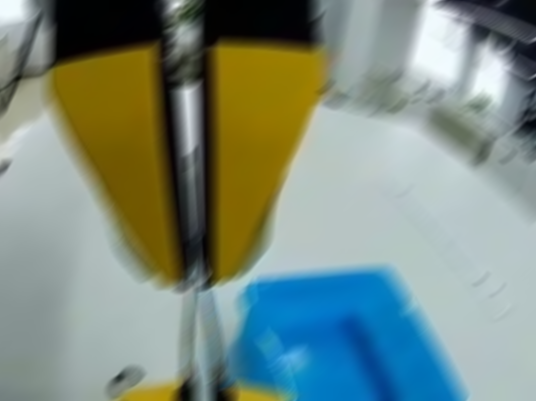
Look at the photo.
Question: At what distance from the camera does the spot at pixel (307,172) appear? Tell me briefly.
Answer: 47.3 cm or so.

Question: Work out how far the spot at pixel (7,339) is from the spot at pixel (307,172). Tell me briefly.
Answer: Approximately 42.0 cm.

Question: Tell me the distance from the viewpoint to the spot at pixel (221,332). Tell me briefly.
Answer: I'd estimate 21.3 cm.

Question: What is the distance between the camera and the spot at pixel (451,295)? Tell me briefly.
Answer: It's 31.9 cm away.

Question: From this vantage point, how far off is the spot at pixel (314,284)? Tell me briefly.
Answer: Roughly 20.8 cm from the viewpoint.

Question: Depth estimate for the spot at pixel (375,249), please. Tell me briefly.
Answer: I'd estimate 35.1 cm.

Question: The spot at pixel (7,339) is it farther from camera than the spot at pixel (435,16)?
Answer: no

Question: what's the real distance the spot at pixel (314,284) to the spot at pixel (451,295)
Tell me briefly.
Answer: Best guess: 22.1 cm.

